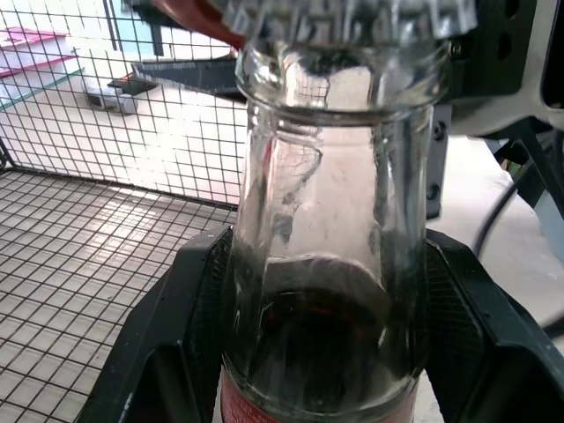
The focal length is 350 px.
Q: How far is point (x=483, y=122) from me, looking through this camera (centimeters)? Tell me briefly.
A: Looking through the camera, point (x=483, y=122) is about 11.7 centimeters away.
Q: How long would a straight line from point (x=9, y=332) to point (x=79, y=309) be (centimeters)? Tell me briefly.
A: Measured in 3D, the distance from point (x=9, y=332) to point (x=79, y=309) is 3.8 centimeters.
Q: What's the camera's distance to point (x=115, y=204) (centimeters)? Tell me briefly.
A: Point (x=115, y=204) appears at a camera distance of 31.5 centimeters.
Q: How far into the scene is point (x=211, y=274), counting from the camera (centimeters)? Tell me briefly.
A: Point (x=211, y=274) is at a depth of 7.3 centimeters.
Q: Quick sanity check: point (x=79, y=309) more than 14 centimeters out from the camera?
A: Yes
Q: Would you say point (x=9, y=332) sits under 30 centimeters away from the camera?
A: Yes
